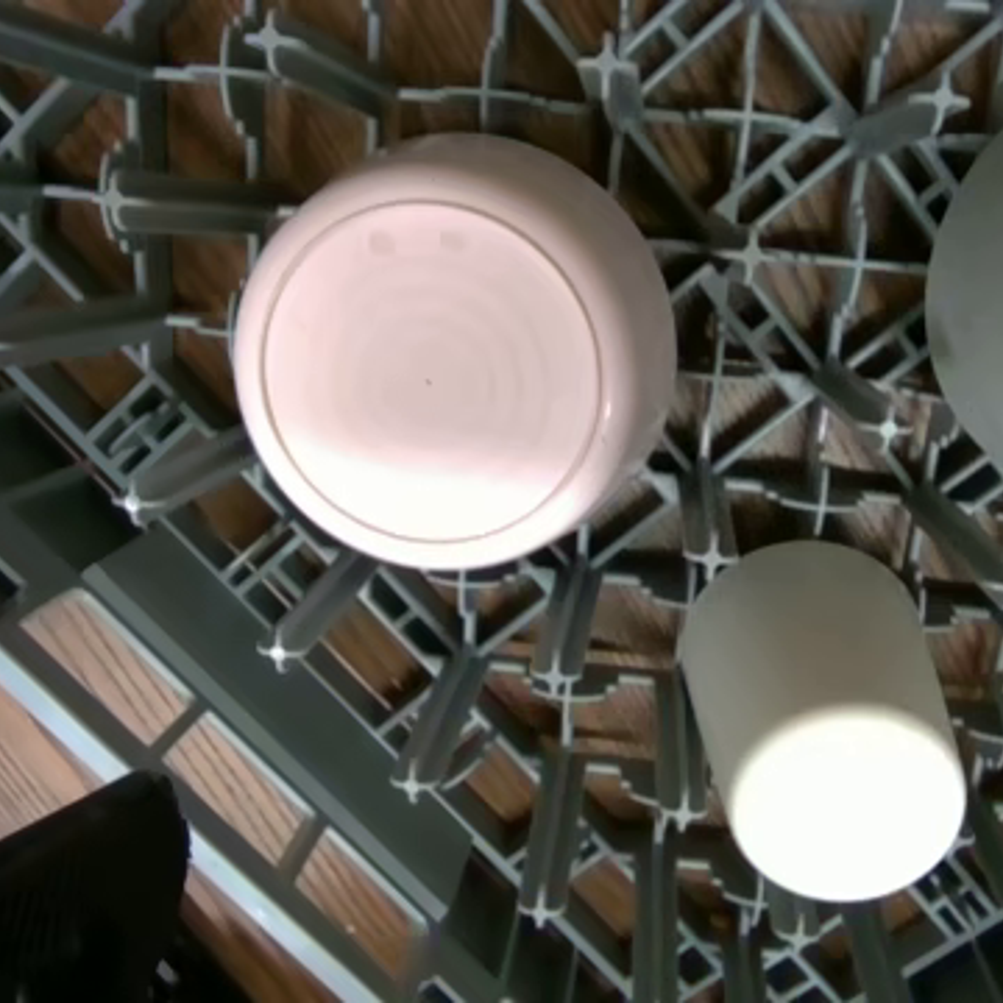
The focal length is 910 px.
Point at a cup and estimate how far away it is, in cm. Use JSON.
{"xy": [455, 321], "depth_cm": 20.6}
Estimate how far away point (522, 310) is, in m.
0.204
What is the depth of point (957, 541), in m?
0.273
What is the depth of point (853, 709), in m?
0.209
